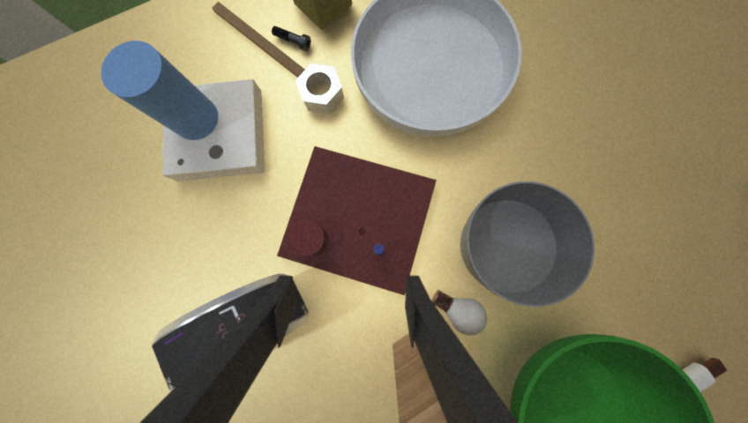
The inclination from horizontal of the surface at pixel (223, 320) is 20 degrees.
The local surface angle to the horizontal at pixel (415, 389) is 90 degrees.
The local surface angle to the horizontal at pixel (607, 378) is 1 degree.
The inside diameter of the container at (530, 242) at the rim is 7.7cm.
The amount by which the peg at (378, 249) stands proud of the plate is 2.6cm.
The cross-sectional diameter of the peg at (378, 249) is 0.7cm.
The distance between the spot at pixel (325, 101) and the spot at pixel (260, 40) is 8.8cm.
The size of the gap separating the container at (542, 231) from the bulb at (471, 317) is 1.1cm.
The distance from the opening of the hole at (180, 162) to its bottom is 0.6cm.
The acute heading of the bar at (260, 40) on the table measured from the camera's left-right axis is 40 degrees.
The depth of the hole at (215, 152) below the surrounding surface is 1.5cm.
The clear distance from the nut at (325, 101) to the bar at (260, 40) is 0.4cm.
